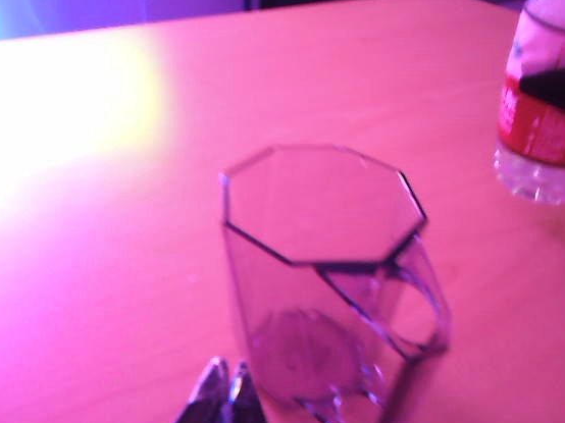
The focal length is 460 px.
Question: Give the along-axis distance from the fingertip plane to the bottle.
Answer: 0.206 m

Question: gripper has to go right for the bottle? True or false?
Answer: true

